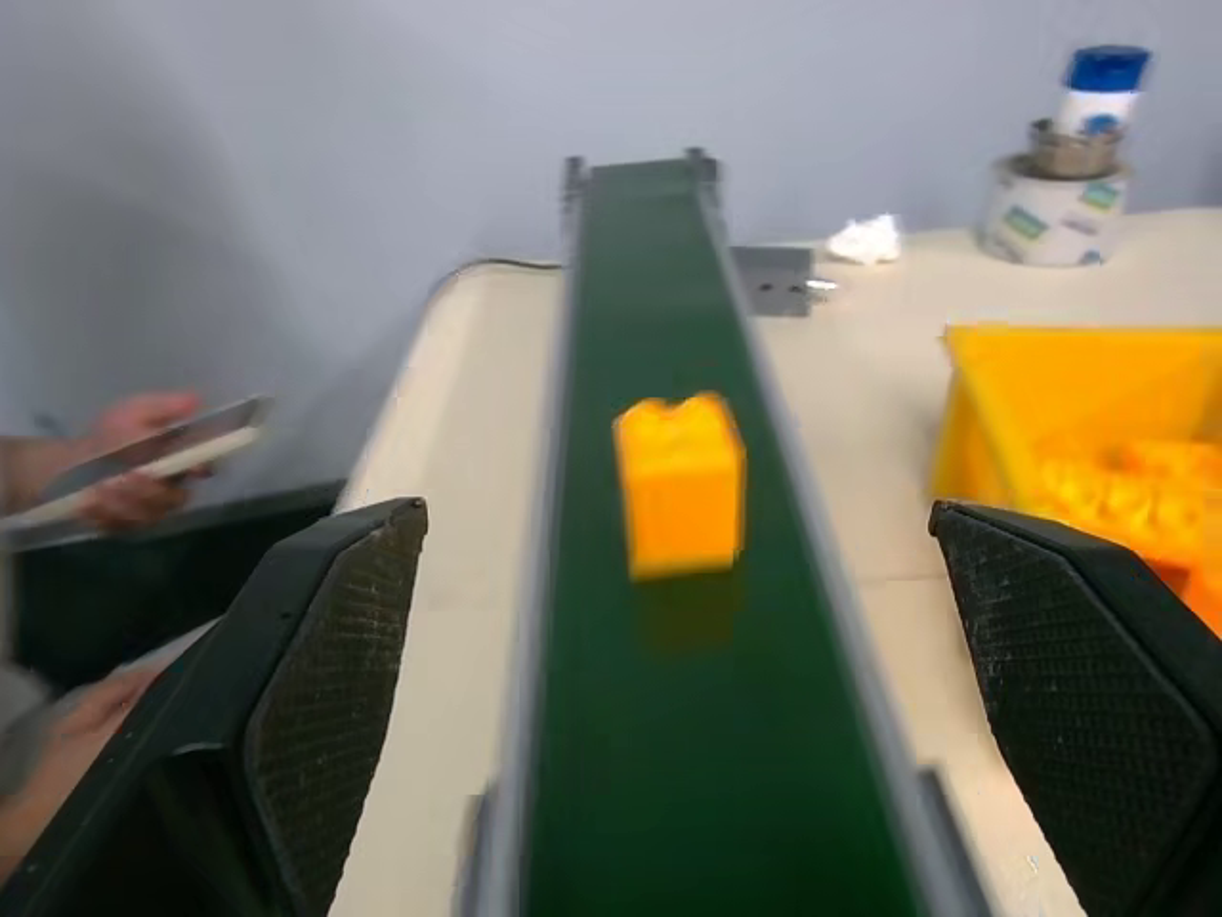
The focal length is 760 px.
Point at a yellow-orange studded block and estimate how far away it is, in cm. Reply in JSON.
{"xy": [680, 453], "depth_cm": 19.5}
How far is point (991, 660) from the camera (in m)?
0.089
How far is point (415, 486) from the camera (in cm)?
39.3
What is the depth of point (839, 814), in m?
0.148
